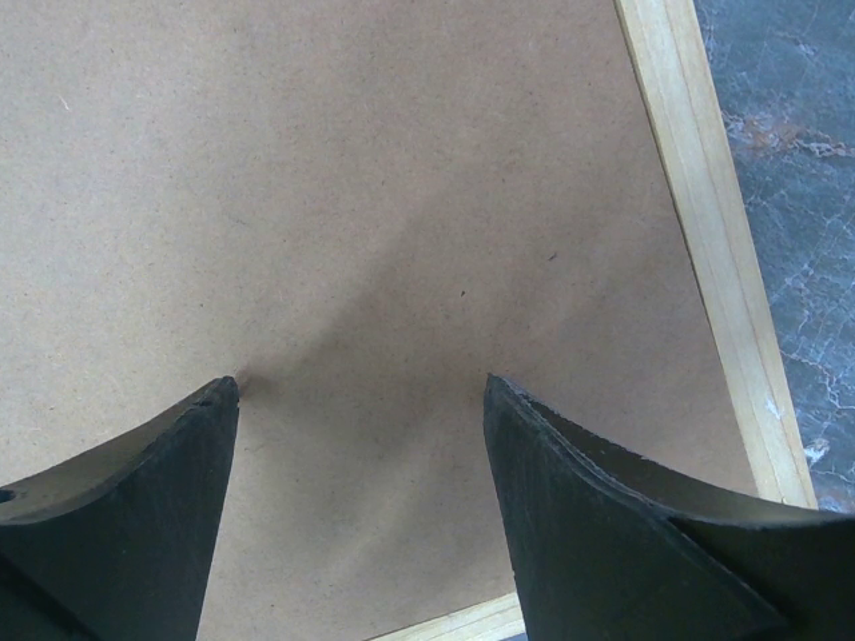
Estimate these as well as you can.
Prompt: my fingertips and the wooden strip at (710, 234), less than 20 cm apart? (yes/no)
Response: Yes.

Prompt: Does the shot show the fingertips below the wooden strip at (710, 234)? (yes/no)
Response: Yes.

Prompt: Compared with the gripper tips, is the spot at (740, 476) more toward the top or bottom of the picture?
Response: Bottom.

